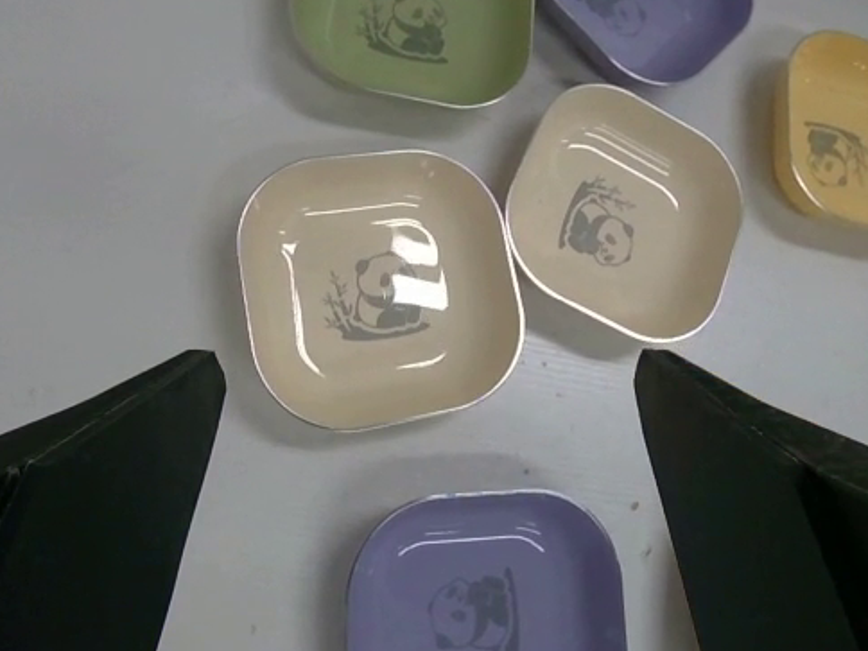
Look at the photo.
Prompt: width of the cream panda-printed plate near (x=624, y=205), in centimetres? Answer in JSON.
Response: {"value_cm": 14.2}

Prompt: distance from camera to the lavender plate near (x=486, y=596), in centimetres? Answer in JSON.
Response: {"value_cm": 37.2}

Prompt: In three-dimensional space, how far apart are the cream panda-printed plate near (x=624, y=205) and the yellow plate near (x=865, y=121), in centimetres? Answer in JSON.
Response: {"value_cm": 22.3}

